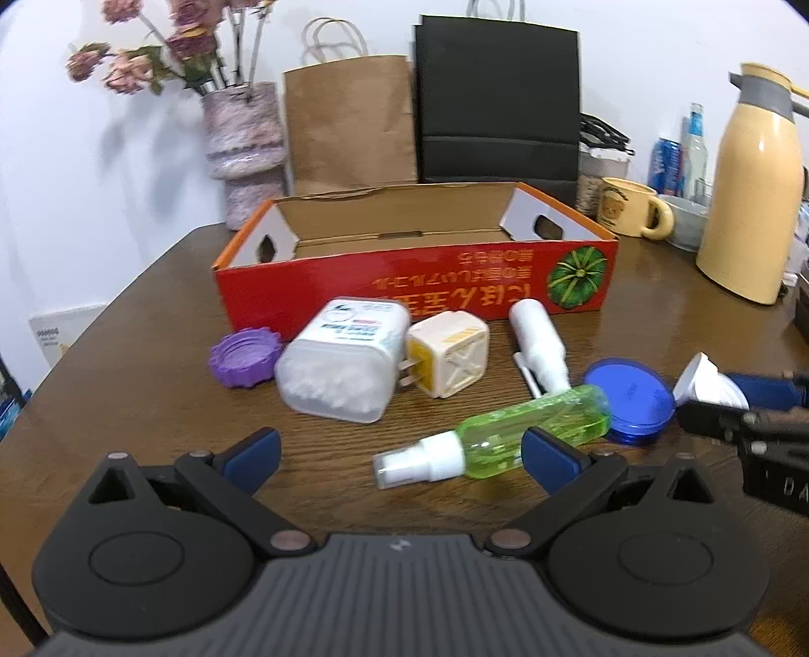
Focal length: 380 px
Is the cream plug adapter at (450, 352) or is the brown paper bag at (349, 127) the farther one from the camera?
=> brown paper bag
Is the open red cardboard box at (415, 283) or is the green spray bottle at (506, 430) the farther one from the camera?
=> open red cardboard box
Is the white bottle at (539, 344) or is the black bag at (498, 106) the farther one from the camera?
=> black bag
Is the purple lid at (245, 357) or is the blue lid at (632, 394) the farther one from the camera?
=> purple lid
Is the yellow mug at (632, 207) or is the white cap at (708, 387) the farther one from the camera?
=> yellow mug
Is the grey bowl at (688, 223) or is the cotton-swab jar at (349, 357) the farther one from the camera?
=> grey bowl
